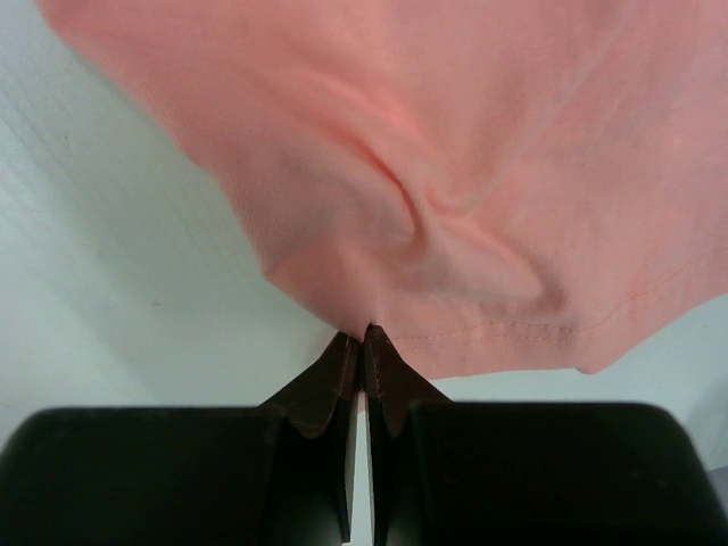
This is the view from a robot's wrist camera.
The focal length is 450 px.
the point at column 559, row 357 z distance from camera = 0.170 m
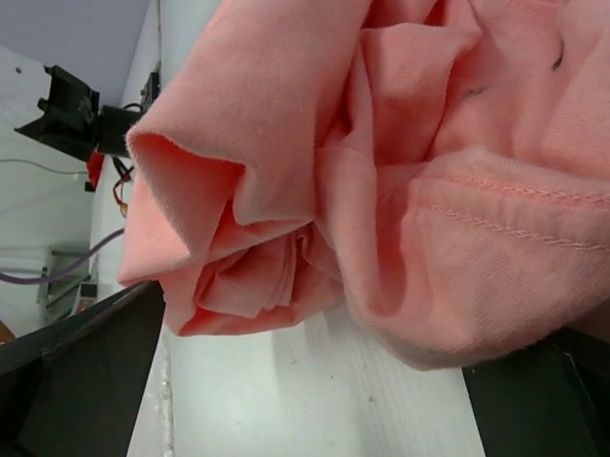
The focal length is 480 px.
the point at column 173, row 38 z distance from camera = 0.599 m
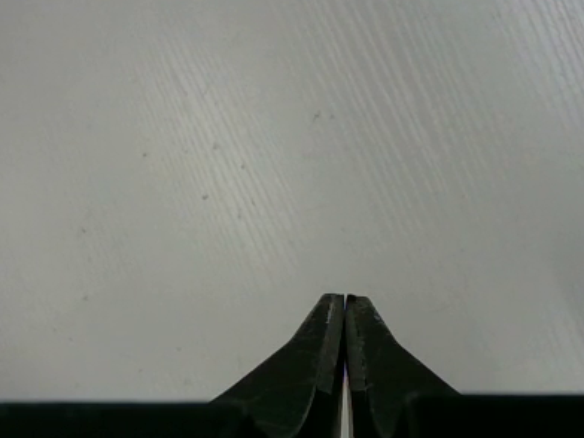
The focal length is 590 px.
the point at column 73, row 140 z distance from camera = 0.316 m
